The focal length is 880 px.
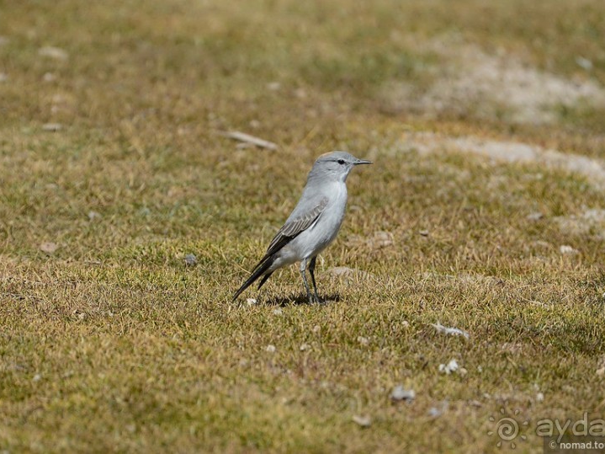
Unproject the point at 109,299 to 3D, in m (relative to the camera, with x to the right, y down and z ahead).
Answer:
(-2.09, 0.78, 9.53)

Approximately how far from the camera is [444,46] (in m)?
23.0

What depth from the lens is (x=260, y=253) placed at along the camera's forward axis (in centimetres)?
1156

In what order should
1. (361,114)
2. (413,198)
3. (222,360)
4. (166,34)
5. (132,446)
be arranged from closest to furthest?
1. (132,446)
2. (222,360)
3. (413,198)
4. (361,114)
5. (166,34)

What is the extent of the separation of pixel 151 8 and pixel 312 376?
61.1 ft

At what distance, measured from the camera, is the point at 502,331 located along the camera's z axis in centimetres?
872

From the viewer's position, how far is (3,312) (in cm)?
902

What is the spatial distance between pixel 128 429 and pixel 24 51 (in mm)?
15571

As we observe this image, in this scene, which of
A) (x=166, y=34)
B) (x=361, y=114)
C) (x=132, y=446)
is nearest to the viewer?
(x=132, y=446)

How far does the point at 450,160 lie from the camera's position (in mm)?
15626

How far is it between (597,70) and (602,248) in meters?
11.3

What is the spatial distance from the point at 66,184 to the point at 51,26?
31.7 ft

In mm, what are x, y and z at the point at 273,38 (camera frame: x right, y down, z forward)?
(-745, -4913, 22898)

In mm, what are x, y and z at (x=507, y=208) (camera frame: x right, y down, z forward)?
(3271, -295, 13964)

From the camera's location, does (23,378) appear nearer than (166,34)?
Yes

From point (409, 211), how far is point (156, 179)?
4.05 m

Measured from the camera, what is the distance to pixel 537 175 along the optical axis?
15176mm

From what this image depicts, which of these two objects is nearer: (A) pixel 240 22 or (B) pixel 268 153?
(B) pixel 268 153

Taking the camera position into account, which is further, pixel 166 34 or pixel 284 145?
pixel 166 34

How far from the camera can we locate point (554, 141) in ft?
58.7

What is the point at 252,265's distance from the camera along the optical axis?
1129 cm

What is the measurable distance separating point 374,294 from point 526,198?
5.41 meters

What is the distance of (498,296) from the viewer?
32.2 feet
